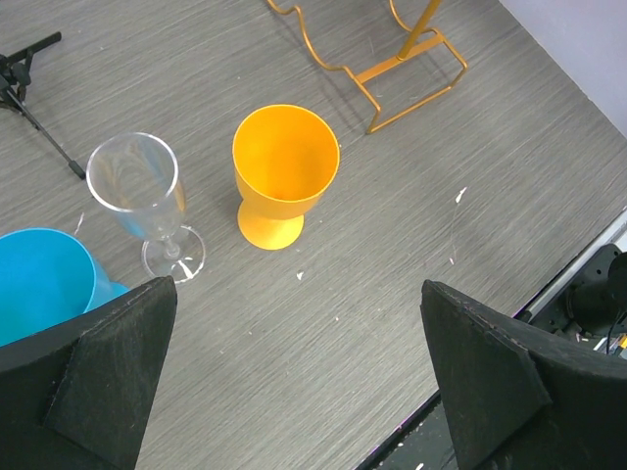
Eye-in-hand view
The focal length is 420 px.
### Hauling the orange cup at pixel (286,166) over to the blue cup at pixel (22,284), which side of the orange cup at pixel (286,166) is the leading side, right or left?
Left

### To get the blue cup at pixel (22,284) sliding toward the orange cup at pixel (286,166), which side of it do I hit, right or left, camera view?
Left

